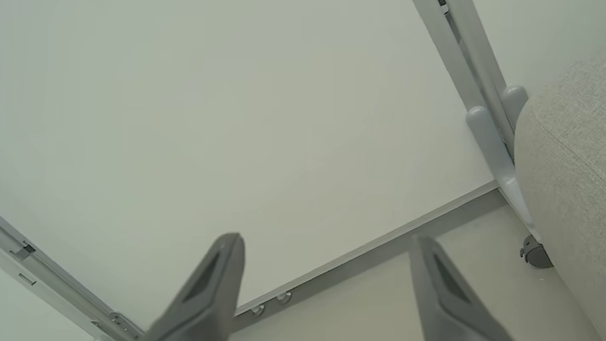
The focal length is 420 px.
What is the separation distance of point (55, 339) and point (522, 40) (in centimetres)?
105.8

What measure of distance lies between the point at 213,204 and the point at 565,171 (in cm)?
66.4

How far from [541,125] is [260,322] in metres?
0.824

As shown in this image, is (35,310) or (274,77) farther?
(35,310)

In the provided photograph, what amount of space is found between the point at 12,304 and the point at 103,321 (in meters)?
0.220

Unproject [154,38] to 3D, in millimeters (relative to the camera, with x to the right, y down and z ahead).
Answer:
(-253, -224, 738)

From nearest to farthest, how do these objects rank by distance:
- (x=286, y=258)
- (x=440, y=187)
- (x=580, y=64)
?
(x=580, y=64)
(x=440, y=187)
(x=286, y=258)

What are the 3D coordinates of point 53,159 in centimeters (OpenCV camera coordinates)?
(-50.6, -2.1, 85.1)

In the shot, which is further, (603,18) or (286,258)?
(286,258)

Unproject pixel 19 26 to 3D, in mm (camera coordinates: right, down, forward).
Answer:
(-486, -247, 737)

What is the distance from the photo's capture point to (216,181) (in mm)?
853

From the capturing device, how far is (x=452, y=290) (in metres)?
0.088

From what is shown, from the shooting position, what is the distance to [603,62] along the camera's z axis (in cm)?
41.2

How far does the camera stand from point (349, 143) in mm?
800

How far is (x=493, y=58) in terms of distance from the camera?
0.713 metres

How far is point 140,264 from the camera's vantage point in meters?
0.961

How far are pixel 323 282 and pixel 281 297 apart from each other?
118mm

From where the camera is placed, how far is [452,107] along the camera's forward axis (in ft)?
2.480

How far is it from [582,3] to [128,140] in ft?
2.700

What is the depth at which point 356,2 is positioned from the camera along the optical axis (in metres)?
0.696

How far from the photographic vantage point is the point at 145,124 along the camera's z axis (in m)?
0.808

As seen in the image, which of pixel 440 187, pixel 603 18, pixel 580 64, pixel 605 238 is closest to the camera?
pixel 605 238

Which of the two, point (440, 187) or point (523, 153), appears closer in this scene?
point (523, 153)
